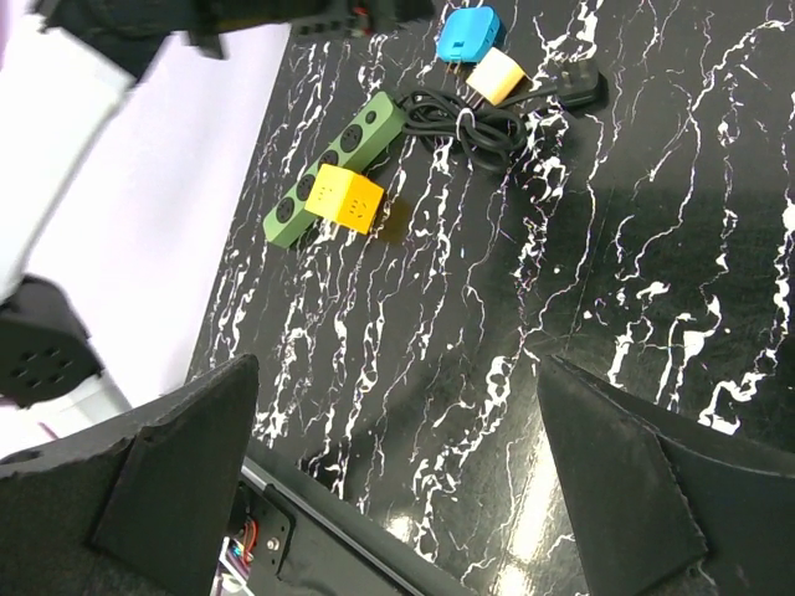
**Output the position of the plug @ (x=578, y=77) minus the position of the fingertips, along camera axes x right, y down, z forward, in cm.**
(15.8, -22.0, 28.0)

